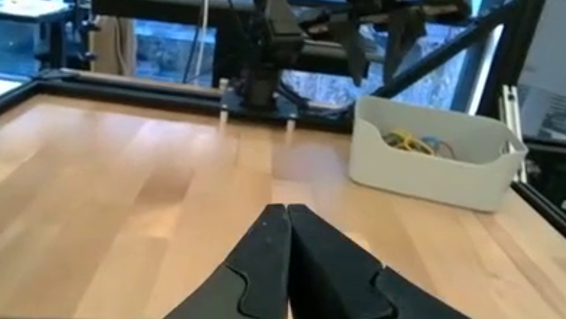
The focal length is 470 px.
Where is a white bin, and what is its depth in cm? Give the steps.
Location: (463, 181)
Opposite edges: (352, 140), (517, 170)
Span in the image = √((517 - 352)² + (170 - 140)²) = 168 px
Real span ≈ 18.3 cm
Depth = focal length · real span / span in the image = 470 · 18.3 / 168 = 51.2 cm
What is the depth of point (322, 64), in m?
1.109
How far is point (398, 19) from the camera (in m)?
0.500
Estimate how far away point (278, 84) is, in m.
0.761
